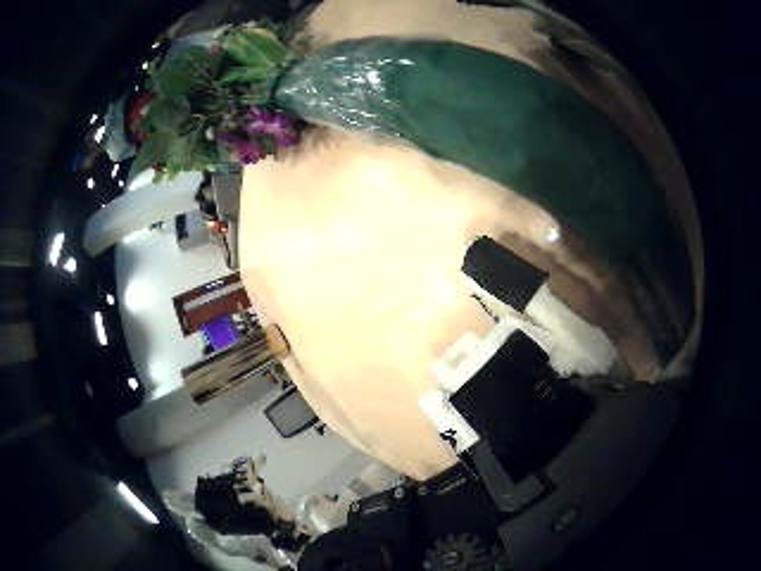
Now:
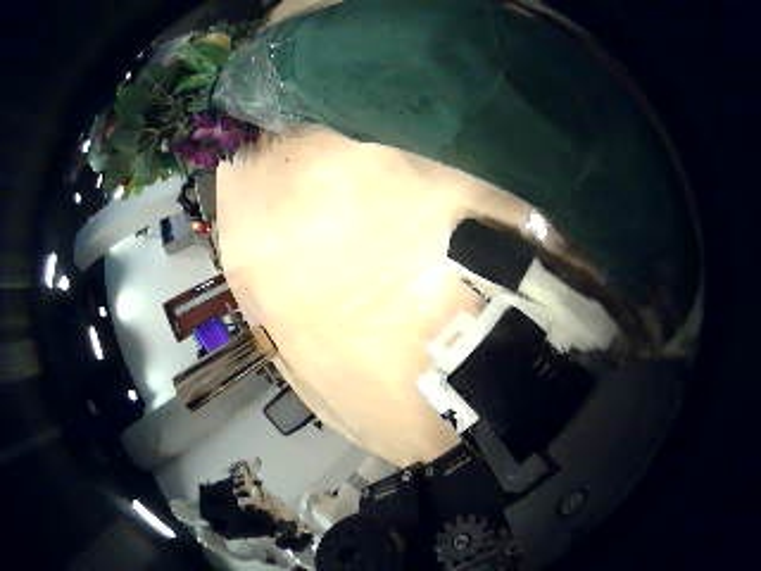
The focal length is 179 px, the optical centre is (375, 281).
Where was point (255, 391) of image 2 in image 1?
[259, 391]
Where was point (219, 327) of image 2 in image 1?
[228, 325]
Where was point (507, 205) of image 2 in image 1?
[526, 218]
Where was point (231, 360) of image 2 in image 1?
[240, 358]
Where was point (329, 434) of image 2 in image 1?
[332, 438]
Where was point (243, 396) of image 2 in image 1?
[247, 395]
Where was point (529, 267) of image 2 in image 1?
moved
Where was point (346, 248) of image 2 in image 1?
[385, 248]
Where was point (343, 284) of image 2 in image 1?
[378, 282]
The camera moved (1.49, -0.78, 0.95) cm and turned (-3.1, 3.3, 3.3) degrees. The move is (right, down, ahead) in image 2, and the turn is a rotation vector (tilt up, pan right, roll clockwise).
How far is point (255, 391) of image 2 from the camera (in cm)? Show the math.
Match in image 1: (259, 391)
Lens distortion: too large to triangulate
Depth: about 186.2 cm
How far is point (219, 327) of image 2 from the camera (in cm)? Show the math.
Match in image 1: (228, 325)
Lens distortion: too large to triangulate
Depth: about 147.9 cm
